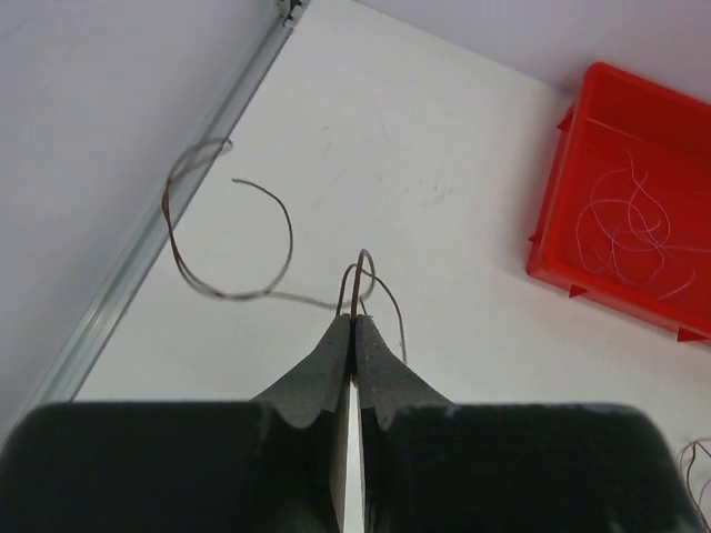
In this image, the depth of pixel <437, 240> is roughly 53.6 centimetres.
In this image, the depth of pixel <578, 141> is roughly 50.5 centimetres.
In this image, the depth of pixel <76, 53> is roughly 35.0 centimetres.
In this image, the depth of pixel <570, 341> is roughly 52.1 centimetres.
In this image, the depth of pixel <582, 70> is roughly 58.0 centimetres.
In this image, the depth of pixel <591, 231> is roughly 55.6 centimetres.
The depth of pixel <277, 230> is 51.9 centimetres.
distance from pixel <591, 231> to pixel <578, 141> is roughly 12.0 centimetres
